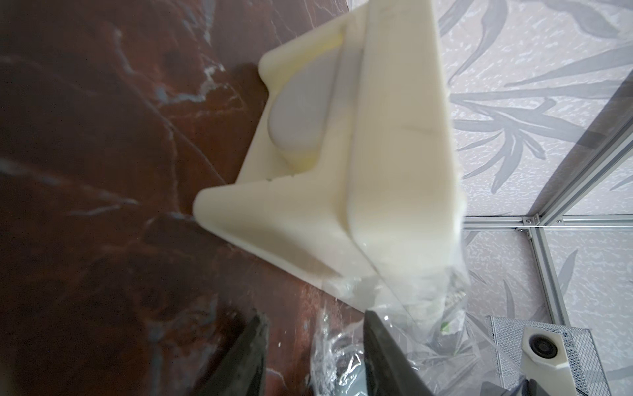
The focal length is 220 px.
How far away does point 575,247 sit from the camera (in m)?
0.64

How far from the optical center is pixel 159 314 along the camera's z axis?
0.07 metres

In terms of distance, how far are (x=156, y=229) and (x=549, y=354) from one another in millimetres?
371

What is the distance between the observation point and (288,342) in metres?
0.12

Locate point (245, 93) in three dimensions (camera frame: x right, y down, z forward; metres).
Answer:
(-0.032, -0.045, 0.102)

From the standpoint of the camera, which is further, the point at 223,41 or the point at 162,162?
the point at 223,41

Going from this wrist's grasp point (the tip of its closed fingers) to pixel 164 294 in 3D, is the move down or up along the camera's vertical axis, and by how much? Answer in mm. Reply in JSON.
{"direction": "up", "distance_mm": 23}

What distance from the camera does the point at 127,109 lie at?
0.06 meters

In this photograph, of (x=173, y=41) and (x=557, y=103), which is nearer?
(x=173, y=41)

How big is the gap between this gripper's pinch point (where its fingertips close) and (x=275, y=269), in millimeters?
33

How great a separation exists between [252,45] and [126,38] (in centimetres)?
5.9

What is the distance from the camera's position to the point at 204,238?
0.261 ft

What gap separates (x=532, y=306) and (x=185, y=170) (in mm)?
902

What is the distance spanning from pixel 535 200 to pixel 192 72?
856 mm

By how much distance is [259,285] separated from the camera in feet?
0.34

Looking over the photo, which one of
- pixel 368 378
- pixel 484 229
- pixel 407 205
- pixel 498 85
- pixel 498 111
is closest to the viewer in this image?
pixel 407 205

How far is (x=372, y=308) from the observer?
17.4 cm

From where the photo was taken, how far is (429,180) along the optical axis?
0.04m

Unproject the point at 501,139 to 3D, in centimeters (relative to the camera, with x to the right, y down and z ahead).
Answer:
(38.3, -11.1, 45.6)

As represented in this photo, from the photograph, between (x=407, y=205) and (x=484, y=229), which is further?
(x=484, y=229)

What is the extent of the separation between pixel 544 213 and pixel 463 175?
289mm

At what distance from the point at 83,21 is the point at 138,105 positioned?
0.062ft

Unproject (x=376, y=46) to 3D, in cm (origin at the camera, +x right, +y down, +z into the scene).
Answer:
(1.7, -3.8, 6.0)

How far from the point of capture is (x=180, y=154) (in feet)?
0.24

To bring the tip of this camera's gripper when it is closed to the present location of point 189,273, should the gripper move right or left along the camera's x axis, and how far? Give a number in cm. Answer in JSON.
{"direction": "left", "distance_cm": 4.2}

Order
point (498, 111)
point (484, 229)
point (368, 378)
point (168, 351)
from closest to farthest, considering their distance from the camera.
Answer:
point (168, 351) < point (368, 378) < point (498, 111) < point (484, 229)

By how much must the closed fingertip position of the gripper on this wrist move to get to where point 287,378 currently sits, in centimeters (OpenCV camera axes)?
(-1.5, 4.1, 2.4)
